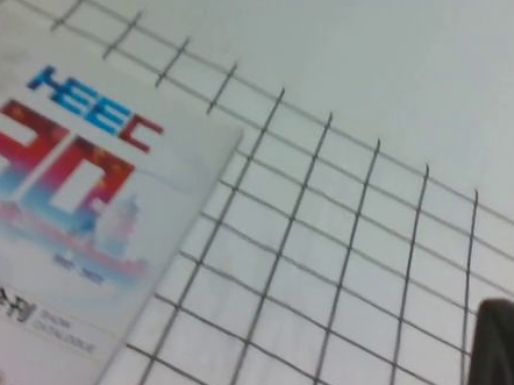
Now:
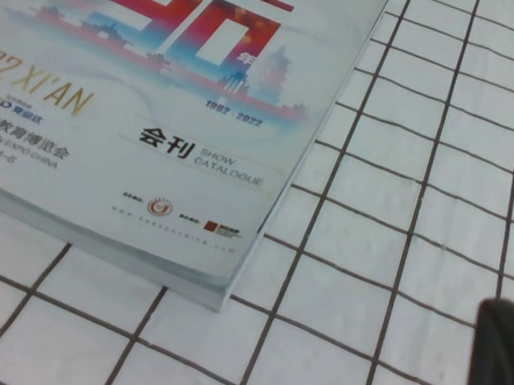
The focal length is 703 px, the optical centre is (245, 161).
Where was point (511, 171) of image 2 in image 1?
[324, 327]
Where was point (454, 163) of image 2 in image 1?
[276, 319]
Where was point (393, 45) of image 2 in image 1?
[239, 189]
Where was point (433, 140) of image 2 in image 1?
[260, 294]
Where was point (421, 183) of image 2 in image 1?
[244, 341]
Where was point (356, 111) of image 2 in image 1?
[196, 261]
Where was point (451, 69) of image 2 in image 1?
[288, 215]
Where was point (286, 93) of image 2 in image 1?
[131, 246]
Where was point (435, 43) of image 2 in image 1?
[277, 187]
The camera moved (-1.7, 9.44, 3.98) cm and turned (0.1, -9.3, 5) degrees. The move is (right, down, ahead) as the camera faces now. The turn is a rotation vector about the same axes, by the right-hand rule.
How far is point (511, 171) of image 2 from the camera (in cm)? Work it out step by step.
Same point in image 1: (324, 327)
Lens distortion: small
With the camera's turn undone = (324, 327) rotated by (-0.1, 9.3, -5) degrees = (458, 321)
Parallax in y = 321 - 171 = 150 px
Pixels from centre = 321 - 161 = 160 px
Depth = (focal length * move down - pixels from centre * move ahead) / parallax = (703 * 9.44 - 160 * 3.98) / 150 = (6636.32 - 636.8) / 150 = 5999.52 / 150 = 40.0 cm
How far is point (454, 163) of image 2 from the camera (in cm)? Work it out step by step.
Same point in image 1: (276, 319)
Lens distortion: small
With the camera's turn undone = (276, 319) rotated by (-0.1, 9.3, -5) degrees = (406, 315)
Parallax in y = 315 - 163 = 152 px
Pixels from centre = 315 - 161 = 154 px
Depth = (focal length * move down - pixels from centre * move ahead) / parallax = (703 * 9.44 - 154 * 3.98) / 152 = (6636.32 - 612.92) / 152 = 6023.4 / 152 = 39.6 cm
